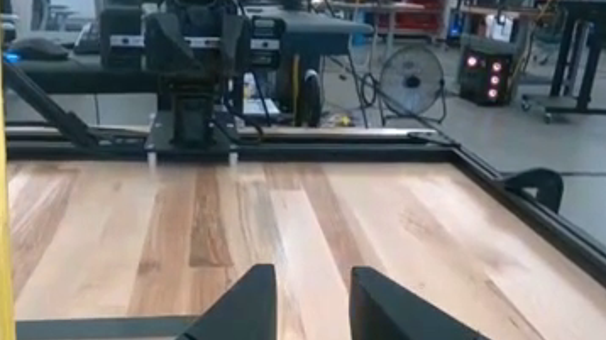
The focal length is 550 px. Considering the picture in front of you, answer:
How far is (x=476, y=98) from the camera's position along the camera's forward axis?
187.80 inches

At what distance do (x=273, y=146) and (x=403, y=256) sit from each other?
1.019 feet

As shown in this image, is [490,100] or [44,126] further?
[490,100]

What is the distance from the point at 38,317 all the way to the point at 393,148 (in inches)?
21.80

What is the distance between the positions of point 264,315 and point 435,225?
529 mm

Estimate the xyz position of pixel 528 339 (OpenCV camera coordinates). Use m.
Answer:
(0.161, 0.122, 0.399)

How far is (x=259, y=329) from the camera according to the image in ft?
0.249

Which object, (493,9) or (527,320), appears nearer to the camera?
(527,320)

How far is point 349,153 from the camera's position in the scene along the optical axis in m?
0.791

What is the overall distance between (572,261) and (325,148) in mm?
360

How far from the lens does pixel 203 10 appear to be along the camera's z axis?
1.833 feet

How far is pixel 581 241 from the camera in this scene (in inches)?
21.24

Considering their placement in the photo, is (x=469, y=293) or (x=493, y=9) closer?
(x=469, y=293)

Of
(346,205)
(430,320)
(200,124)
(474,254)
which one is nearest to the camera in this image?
(430,320)

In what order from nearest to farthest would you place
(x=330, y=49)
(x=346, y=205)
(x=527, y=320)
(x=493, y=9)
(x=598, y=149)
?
(x=527, y=320) → (x=346, y=205) → (x=330, y=49) → (x=598, y=149) → (x=493, y=9)

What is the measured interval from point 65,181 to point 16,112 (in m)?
0.245

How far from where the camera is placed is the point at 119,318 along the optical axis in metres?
0.396

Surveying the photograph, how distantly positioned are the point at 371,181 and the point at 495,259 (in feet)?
0.720

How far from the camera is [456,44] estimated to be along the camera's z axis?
192.47 inches

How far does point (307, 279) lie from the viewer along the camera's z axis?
466 millimetres

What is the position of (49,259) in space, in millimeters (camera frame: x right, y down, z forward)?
(-228, 81, 473)

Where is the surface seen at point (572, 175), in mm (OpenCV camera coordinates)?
(1564, 34, 3302)

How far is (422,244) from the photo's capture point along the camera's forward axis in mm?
542
